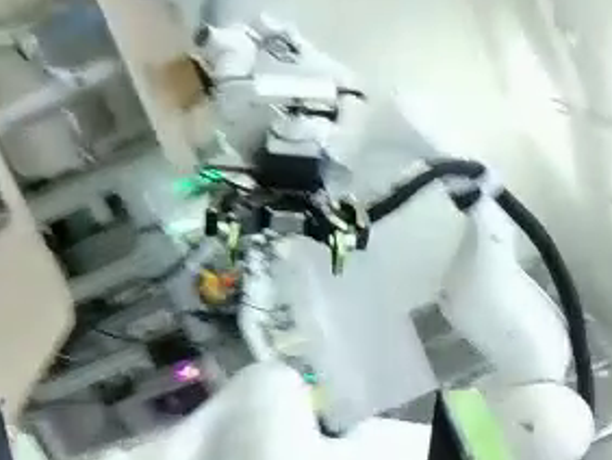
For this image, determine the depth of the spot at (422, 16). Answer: Approximately 184.1 inches
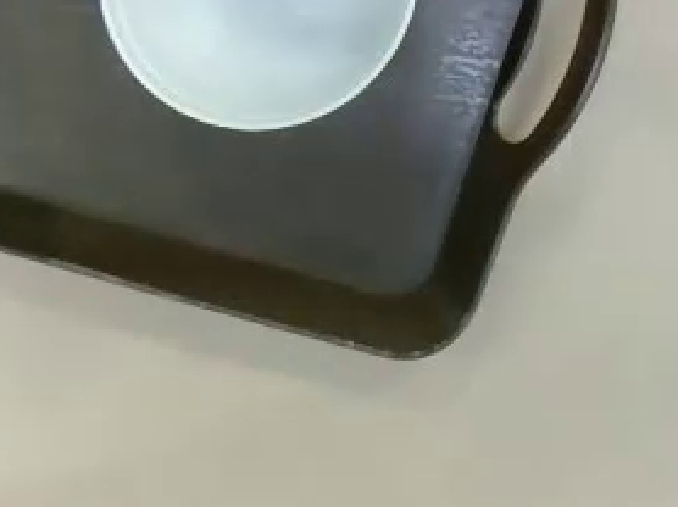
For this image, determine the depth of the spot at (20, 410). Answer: Approximately 16.9 inches
